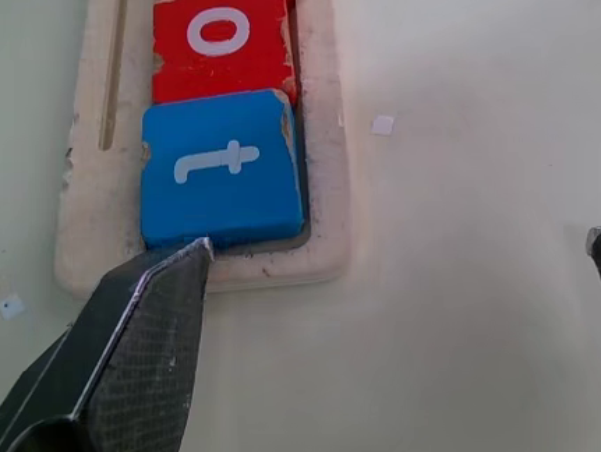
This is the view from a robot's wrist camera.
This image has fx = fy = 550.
(1) Depth-wise, pixel <432, 310> or pixel <311, 18>: which comes first?
Solution: pixel <432, 310>
(2) Quick one: depth of pixel <285, 309>?
Solution: 11.0 centimeters
(3) Work out how far pixel <452, 198> is from the camera's viewpoint.
Solution: 11.7 centimeters
(4) From the camera, how far is pixel <151, 11>?
Solution: 13.6 centimeters
